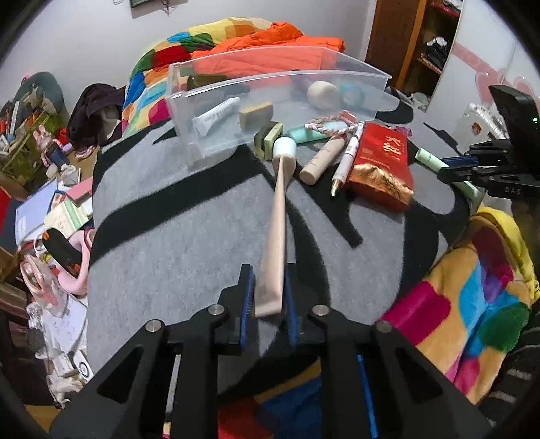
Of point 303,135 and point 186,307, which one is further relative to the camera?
point 303,135

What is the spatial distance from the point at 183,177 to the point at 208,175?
0.024m

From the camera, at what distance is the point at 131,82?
52.5 centimetres

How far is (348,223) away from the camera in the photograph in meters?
0.149

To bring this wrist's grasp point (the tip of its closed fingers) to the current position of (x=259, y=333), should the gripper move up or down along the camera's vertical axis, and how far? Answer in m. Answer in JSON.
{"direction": "down", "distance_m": 0.032}

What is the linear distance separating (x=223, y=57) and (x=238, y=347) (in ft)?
1.084

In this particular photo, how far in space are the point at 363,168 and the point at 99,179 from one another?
0.299 meters

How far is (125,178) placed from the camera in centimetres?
18.4

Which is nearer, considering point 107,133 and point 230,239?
point 230,239

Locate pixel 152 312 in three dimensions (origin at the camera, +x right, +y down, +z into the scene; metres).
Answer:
(-0.079, 0.063, 0.112)

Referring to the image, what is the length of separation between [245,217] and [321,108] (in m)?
0.147

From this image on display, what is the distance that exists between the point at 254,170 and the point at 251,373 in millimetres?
159

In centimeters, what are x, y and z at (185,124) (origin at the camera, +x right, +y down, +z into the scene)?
(-7.3, -8.1, 15.6)

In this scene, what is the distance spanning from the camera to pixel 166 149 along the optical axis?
0.198 metres

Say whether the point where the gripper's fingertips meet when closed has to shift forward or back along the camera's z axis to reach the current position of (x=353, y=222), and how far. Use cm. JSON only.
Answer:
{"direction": "forward", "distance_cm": 1.9}

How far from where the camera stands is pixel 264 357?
3.90 inches

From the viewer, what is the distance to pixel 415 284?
120 mm

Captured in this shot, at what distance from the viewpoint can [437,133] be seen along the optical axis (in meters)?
0.245

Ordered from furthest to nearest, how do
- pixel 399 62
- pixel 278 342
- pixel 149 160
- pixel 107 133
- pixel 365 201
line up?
pixel 399 62
pixel 107 133
pixel 149 160
pixel 365 201
pixel 278 342

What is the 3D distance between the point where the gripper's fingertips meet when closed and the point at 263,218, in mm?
42

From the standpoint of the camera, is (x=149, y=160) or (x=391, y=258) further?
(x=149, y=160)

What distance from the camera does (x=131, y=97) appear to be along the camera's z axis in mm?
532

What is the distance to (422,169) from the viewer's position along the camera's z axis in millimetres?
186

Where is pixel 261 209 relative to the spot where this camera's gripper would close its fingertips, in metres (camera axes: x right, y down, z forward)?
(-0.007, -0.042, 0.028)

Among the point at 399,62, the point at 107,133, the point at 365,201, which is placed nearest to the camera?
the point at 365,201

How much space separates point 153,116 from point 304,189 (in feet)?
1.348

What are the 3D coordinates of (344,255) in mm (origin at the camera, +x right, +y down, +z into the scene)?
(51, 25, 134)
